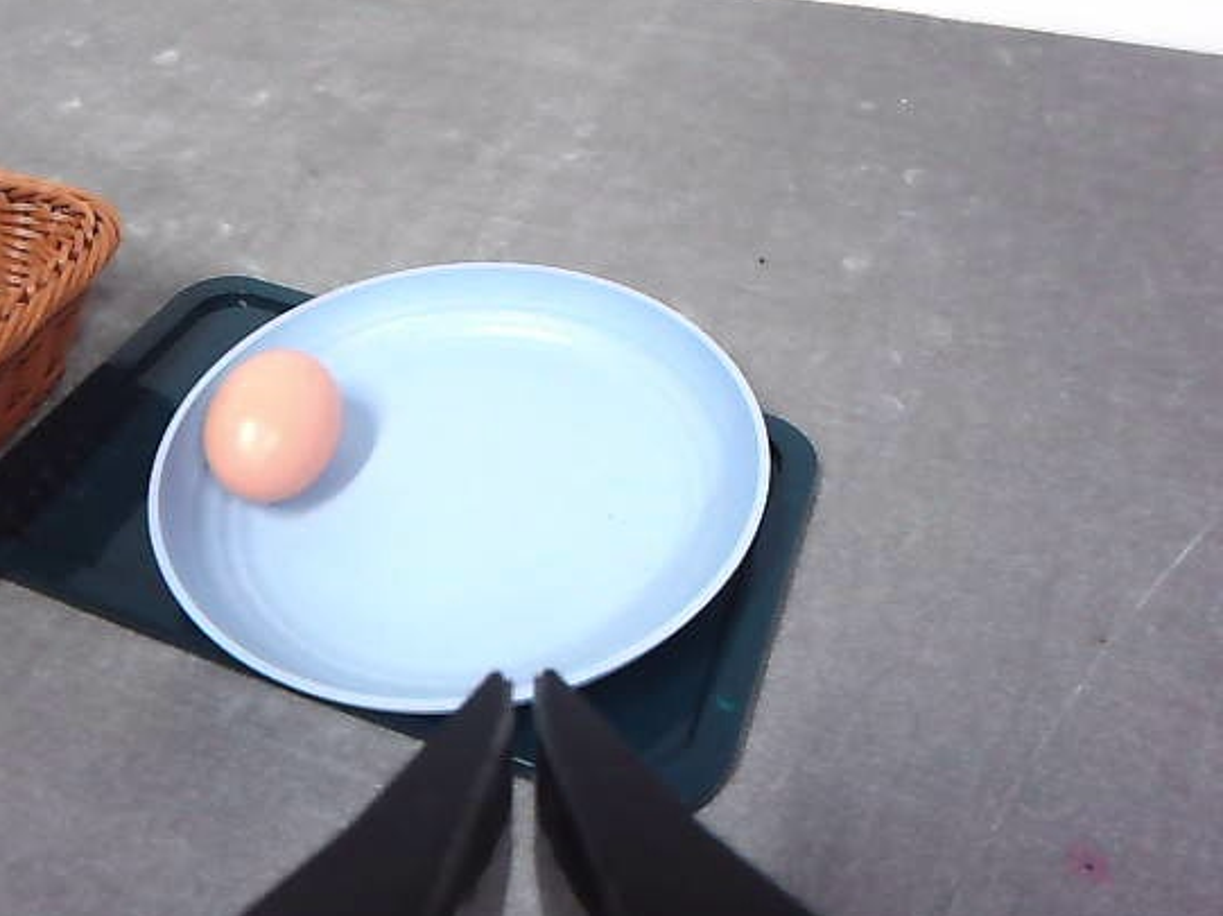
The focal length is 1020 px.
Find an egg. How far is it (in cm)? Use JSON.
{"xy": [276, 412], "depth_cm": 33.1}
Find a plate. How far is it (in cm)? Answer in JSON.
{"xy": [536, 498], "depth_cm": 34.8}
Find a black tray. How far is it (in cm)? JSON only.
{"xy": [55, 516], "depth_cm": 34.9}
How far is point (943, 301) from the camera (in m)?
0.434
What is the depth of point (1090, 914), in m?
0.260
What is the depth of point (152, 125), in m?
0.541
